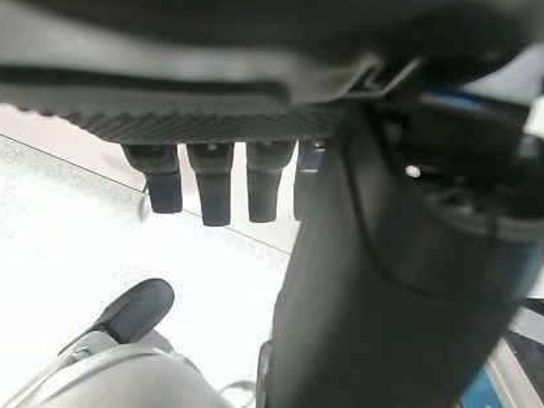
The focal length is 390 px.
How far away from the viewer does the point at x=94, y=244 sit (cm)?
~61.5 cm
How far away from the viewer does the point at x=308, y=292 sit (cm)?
~6.3 cm
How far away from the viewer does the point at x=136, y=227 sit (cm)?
~63.4 cm
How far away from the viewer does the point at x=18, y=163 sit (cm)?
~59.5 cm
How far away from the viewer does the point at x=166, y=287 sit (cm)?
~62.2 cm
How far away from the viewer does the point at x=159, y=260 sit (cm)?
~64.3 cm
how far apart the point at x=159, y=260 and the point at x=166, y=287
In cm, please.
~4.9 cm
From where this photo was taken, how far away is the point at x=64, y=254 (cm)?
~60.2 cm
